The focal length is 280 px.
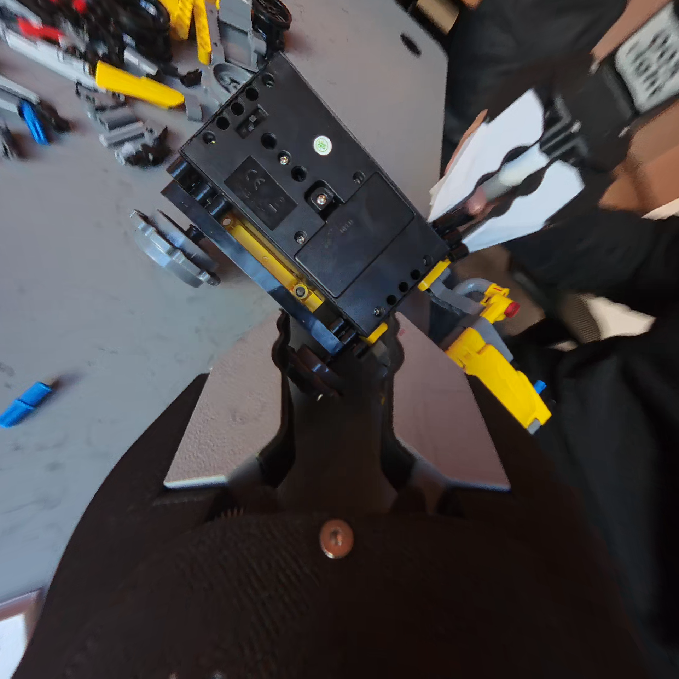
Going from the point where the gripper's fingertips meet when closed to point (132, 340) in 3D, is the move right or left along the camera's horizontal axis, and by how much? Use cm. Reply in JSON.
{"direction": "left", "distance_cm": 8.8}

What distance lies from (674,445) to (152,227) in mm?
337

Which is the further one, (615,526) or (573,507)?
(615,526)

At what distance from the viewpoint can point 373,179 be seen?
0.12 meters

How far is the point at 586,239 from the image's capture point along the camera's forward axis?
31.2 cm

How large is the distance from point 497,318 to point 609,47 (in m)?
5.50

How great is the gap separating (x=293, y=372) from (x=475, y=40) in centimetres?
96.7

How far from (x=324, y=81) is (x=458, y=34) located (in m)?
0.72

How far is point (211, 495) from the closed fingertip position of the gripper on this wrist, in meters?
0.11

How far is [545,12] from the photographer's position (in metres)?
0.65

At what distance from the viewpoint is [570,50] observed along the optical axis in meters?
0.66

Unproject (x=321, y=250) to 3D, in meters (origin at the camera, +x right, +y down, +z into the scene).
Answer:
(-0.007, -0.037, 0.120)

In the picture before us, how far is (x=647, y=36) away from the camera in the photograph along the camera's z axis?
15.5 centimetres

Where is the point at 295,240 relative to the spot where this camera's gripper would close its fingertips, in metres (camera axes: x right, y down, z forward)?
(-0.018, -0.026, -0.035)

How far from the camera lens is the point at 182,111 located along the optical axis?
170 millimetres

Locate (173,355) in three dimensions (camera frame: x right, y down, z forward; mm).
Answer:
(-74, 7, 127)

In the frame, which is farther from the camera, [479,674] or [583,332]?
[583,332]

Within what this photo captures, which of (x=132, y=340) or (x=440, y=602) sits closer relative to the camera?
(x=440, y=602)

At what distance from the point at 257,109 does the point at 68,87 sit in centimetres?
11.4

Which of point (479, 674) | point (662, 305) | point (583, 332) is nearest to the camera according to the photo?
point (479, 674)

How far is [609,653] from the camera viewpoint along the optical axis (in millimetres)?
41

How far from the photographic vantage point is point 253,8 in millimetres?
210

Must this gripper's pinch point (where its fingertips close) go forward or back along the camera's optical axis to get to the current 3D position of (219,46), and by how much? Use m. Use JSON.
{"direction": "forward", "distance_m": 0.039}

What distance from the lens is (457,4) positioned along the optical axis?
17.66 inches

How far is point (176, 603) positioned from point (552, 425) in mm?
296

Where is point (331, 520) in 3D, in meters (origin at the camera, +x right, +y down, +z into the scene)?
(-0.002, 0.033, 0.053)

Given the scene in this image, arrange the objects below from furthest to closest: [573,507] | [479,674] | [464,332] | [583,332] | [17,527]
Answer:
[583,332] → [464,332] → [17,527] → [573,507] → [479,674]
